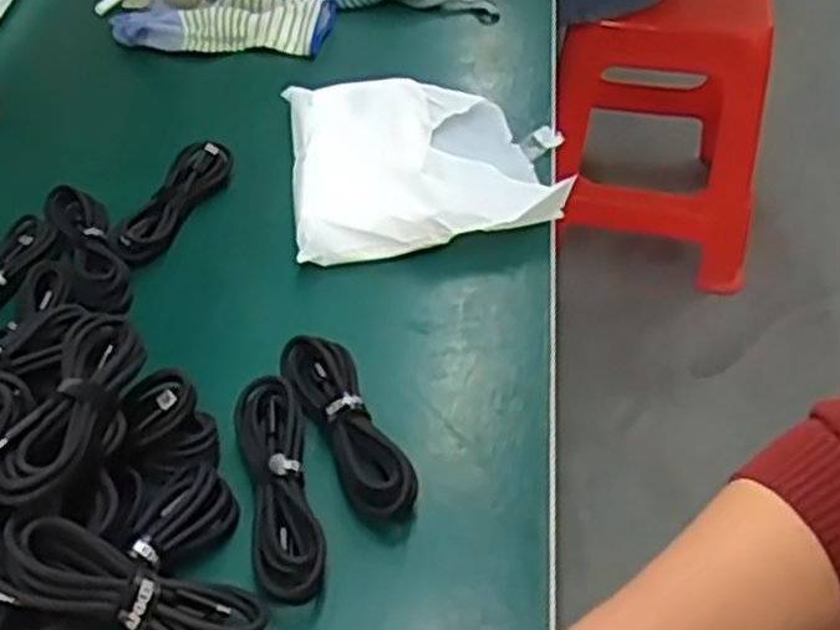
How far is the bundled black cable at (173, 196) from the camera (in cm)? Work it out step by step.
Edge pixels: (225, 146), (122, 257)
True size ≈ 10.0 cm
Apparent size = √((225 − 122)² + (257 − 146)²) = 151 px
Focal length ≈ 920 px
Distance from the camera = focal length × true size ÷ apparent size = 920 × 10.0 ÷ 151 = 60.9 cm
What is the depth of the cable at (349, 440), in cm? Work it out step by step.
Edge pixels: (302, 335), (401, 523)
True size ≈ 10.8 cm
Apparent size = √((401 − 302)² + (523 − 335)²) = 212 px
Distance from the camera = focal length × true size ÷ apparent size = 920 × 10.8 ÷ 212 = 46.9 cm
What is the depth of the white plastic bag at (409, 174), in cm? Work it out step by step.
Edge pixels: (292, 202), (575, 177)
True size ≈ 19.6 cm
Apparent size = √((575 − 292)² + (202 − 177)²) = 284 px
Distance from the camera = focal length × true size ÷ apparent size = 920 × 19.6 ÷ 284 = 63.5 cm
